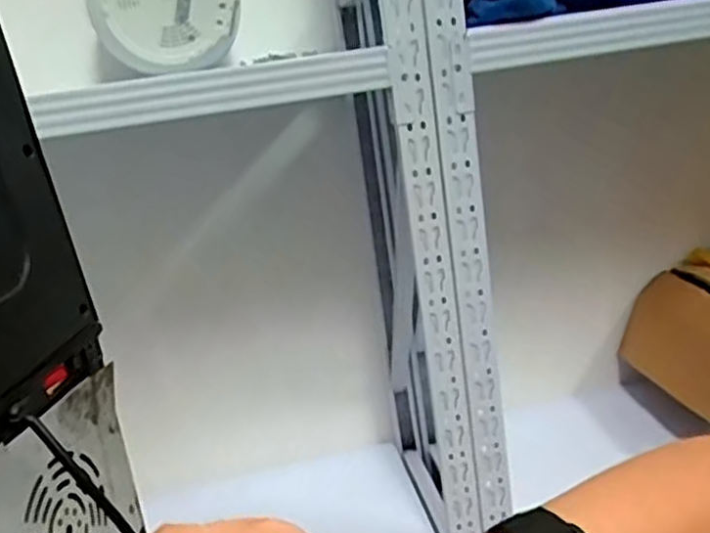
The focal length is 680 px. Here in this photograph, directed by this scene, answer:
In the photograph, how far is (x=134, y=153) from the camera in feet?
4.107

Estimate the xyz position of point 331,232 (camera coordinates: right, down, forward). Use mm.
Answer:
(-46, -67, 1313)

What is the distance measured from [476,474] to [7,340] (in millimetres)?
772

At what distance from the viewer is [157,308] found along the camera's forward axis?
133.4 cm

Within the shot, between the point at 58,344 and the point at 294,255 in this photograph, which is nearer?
the point at 58,344

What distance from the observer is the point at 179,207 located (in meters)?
1.296

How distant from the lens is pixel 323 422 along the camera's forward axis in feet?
4.840

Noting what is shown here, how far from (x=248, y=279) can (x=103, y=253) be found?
27.5cm

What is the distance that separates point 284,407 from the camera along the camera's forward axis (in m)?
1.452

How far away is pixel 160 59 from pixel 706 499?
0.936m

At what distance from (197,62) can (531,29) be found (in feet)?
1.643

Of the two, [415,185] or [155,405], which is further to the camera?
[155,405]

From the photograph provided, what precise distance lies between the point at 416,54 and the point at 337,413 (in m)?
0.843

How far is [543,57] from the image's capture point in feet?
3.370

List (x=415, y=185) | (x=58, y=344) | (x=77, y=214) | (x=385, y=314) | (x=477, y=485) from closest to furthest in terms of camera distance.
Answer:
1. (x=58, y=344)
2. (x=415, y=185)
3. (x=477, y=485)
4. (x=77, y=214)
5. (x=385, y=314)

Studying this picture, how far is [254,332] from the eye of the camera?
4.595 feet

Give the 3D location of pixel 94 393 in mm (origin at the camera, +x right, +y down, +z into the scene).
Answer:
(-190, 93, 506)

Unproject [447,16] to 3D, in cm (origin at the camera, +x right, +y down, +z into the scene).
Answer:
(12.3, -33.4, 88.9)

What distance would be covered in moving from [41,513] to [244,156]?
87.9 cm

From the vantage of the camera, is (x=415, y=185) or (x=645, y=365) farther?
(x=645, y=365)

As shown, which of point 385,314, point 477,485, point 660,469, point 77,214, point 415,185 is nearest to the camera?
point 660,469

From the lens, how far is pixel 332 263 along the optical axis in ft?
4.405

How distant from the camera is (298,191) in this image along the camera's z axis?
1.269m
